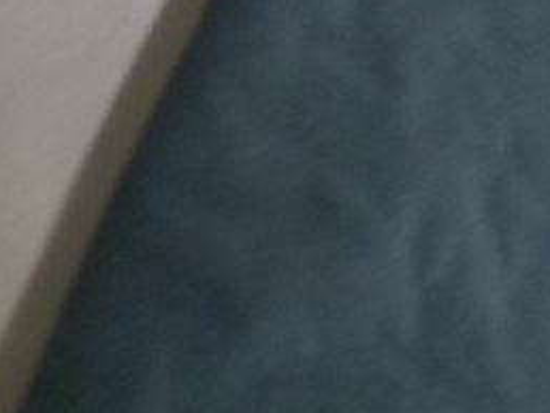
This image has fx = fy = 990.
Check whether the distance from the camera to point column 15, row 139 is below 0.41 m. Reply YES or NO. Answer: YES
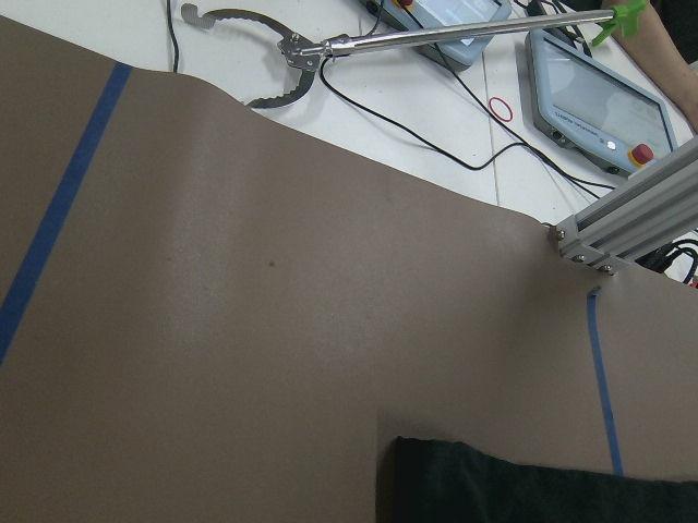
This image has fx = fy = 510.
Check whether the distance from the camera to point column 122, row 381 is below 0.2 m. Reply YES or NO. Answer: NO
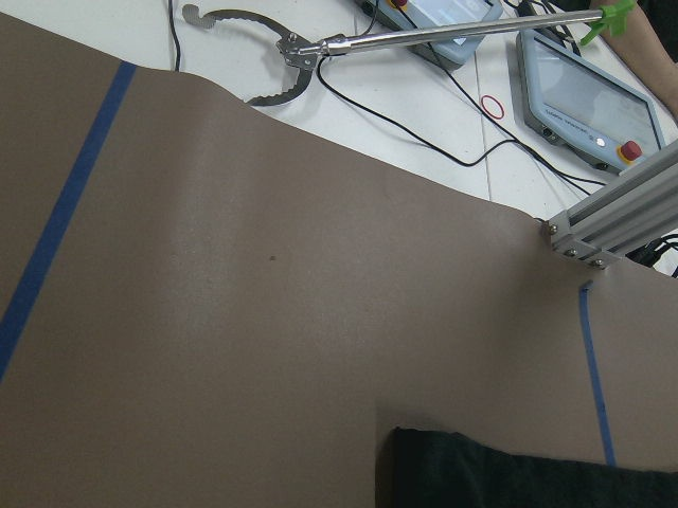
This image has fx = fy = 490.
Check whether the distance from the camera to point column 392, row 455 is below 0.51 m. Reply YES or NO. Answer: YES
